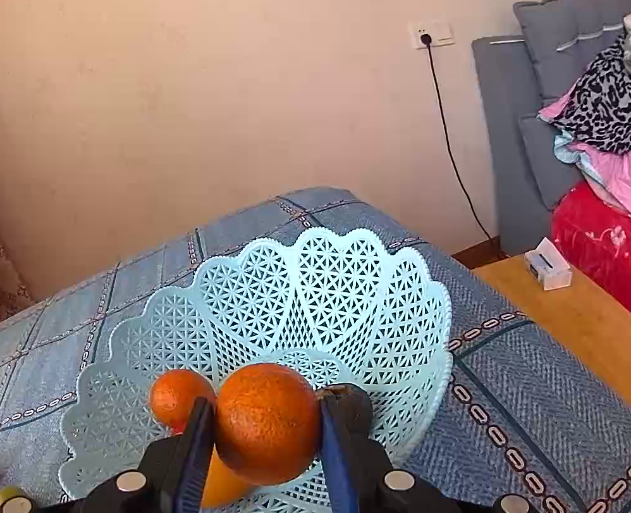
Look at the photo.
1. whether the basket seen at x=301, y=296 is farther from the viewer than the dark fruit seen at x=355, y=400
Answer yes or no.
Yes.
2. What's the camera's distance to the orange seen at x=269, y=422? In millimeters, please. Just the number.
102
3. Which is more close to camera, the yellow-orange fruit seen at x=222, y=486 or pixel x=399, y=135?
yellow-orange fruit seen at x=222, y=486
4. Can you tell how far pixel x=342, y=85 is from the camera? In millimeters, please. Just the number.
1157
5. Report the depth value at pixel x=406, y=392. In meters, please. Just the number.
0.173
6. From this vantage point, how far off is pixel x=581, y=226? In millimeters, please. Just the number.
1057
